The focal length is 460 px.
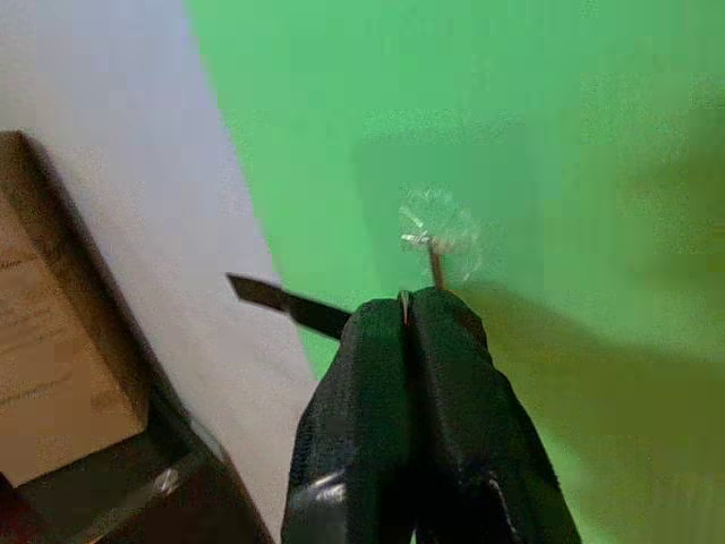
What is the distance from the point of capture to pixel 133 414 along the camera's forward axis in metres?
0.57

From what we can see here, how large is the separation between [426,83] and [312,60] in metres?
0.04

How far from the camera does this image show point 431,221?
11.5 centimetres

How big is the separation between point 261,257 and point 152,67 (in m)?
0.10

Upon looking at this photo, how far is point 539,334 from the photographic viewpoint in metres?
0.10

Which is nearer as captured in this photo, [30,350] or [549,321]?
[549,321]

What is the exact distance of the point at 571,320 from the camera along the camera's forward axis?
0.10 meters

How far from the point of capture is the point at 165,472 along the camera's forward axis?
1.690ft

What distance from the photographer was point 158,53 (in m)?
0.19

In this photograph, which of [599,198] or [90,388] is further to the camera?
[90,388]

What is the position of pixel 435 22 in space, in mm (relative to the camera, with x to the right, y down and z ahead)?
(15, -49, 91)

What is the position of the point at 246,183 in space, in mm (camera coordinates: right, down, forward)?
(-46, -34, 183)

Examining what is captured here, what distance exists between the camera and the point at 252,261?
0.21m

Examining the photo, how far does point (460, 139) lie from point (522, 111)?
0.02 meters

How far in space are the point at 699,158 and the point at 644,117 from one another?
0.01m

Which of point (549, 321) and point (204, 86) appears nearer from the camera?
point (549, 321)

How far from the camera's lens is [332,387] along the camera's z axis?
0.07 meters
